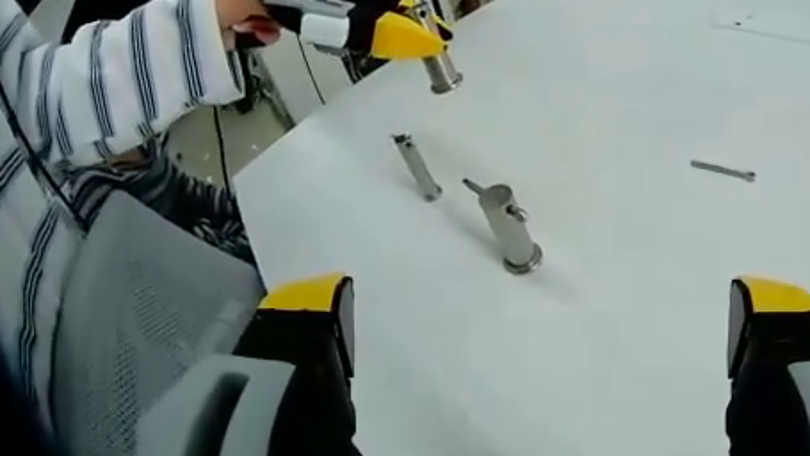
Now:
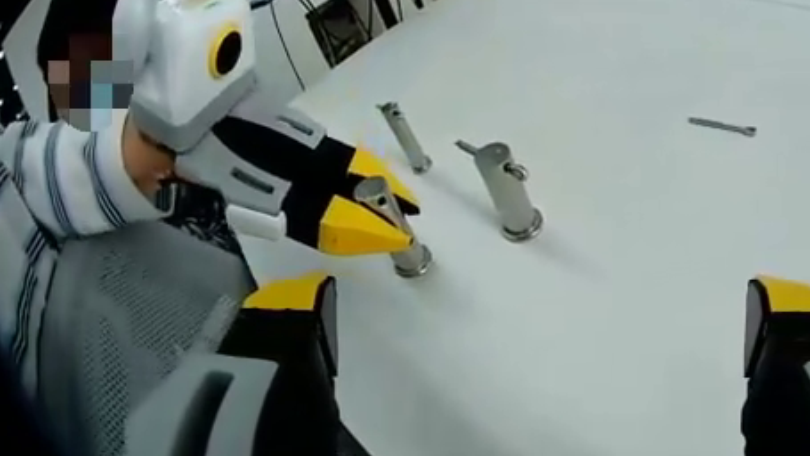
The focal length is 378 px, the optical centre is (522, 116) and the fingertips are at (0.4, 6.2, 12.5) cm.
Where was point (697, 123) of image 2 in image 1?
[699, 167]
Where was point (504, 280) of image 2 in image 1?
[503, 311]
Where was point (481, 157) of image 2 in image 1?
[485, 197]
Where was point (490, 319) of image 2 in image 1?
[487, 346]
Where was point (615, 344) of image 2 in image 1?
[601, 374]
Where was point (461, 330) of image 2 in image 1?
[459, 353]
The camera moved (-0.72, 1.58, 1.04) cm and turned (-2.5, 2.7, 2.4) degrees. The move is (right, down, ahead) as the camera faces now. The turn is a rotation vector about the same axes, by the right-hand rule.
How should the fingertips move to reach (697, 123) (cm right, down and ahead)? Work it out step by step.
In image 1: (699, 167)
Lens distortion: too large to triangulate
Estimated depth: about 26.3 cm
Right of the camera: about 13.1 cm
Down from the camera: about 0.5 cm
From the fingertips = (right, down, depth) - fingertips = (13.1, 0.5, 26.3) - (0.4, 6.2, 12.5) = (12.7, -5.7, 13.8) cm
Between the fingers? no
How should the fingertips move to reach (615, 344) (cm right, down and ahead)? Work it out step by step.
In image 1: (601, 374)
Lens distortion: too large to triangulate
Estimated depth: about 15.7 cm
Right of the camera: about 4.5 cm
Down from the camera: about 11.2 cm
From the fingertips = (right, down, depth) - fingertips = (4.5, 11.2, 15.7) - (0.4, 6.2, 12.5) = (4.1, 5.0, 3.2) cm
Between the fingers? no
